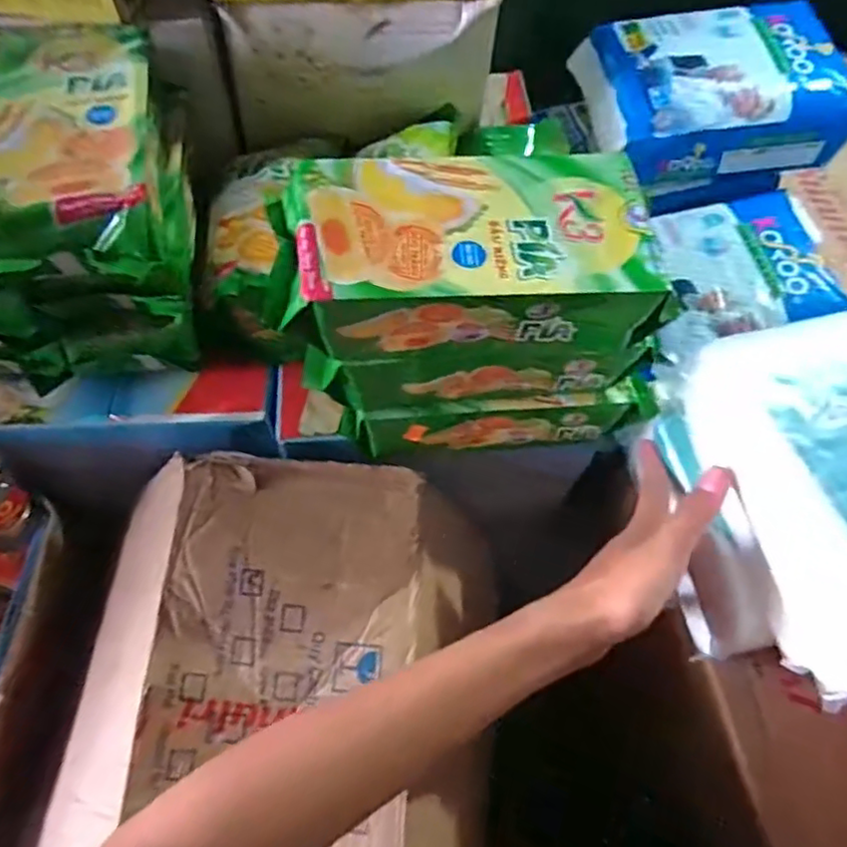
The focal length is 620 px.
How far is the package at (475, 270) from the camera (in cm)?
39.5
